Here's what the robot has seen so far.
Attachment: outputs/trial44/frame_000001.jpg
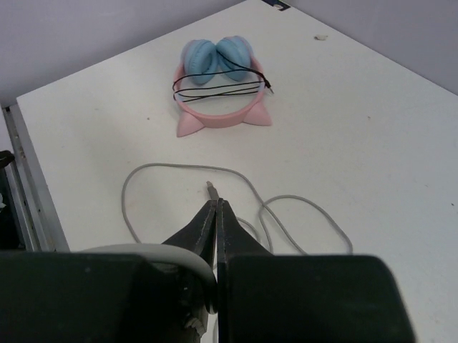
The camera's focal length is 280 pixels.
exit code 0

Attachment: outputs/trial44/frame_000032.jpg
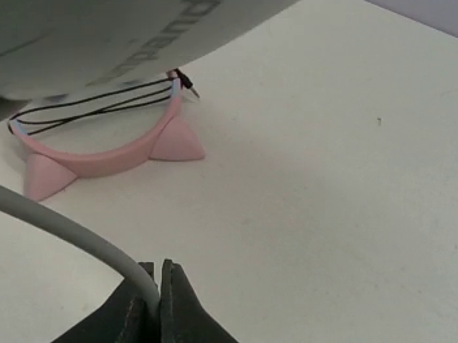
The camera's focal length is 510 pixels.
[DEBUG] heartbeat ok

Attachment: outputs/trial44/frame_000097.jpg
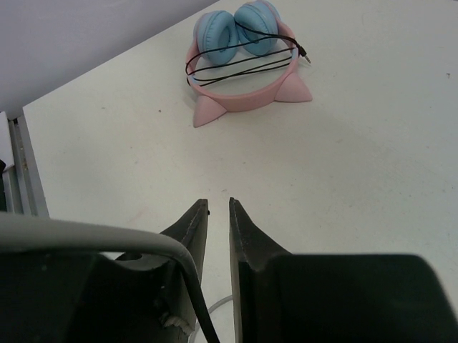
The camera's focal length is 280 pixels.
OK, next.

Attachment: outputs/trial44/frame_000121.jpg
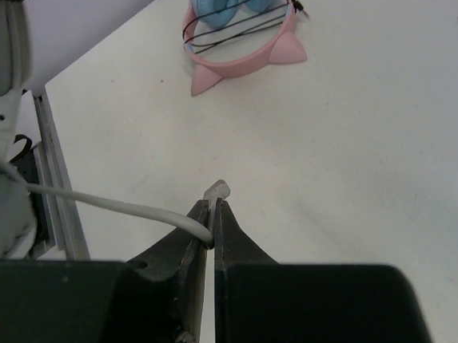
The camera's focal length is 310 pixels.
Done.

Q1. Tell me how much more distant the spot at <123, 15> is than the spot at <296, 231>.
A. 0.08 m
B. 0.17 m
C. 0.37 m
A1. C. 0.37 m

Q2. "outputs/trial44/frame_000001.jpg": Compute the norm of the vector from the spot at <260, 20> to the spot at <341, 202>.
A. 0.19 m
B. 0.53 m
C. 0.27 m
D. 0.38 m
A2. B. 0.53 m

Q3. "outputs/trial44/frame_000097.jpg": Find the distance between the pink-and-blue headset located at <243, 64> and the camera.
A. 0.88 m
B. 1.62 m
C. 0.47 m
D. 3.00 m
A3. C. 0.47 m

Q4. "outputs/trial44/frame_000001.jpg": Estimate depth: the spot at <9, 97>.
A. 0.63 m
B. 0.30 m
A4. A. 0.63 m

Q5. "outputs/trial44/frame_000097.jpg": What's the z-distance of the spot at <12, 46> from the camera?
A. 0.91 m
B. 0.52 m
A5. B. 0.52 m

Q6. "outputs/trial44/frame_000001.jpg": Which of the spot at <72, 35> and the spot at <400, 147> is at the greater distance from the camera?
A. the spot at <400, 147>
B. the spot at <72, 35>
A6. B. the spot at <72, 35>

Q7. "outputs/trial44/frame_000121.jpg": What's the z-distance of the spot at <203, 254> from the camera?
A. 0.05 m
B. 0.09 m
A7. B. 0.09 m

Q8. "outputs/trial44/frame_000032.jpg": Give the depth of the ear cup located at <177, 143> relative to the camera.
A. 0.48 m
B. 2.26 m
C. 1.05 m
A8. A. 0.48 m

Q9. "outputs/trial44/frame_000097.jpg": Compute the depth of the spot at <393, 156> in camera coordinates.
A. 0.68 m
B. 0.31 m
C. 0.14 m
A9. B. 0.31 m

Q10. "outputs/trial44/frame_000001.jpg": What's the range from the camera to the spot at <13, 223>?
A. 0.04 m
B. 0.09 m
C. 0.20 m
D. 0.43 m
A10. D. 0.43 m

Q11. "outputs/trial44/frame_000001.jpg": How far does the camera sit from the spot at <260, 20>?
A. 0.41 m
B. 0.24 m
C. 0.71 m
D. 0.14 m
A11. C. 0.71 m

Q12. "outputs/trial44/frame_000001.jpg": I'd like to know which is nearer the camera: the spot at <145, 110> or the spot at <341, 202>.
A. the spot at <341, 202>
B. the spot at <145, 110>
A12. A. the spot at <341, 202>

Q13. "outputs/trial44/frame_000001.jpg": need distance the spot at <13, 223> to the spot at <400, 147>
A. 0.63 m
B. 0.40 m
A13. A. 0.63 m

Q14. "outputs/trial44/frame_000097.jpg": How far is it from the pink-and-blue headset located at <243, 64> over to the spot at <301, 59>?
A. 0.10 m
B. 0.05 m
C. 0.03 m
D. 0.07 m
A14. A. 0.10 m

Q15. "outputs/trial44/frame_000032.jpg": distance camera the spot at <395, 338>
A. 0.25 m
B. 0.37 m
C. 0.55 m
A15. B. 0.37 m

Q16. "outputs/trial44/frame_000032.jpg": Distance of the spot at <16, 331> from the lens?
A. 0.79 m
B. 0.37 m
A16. B. 0.37 m

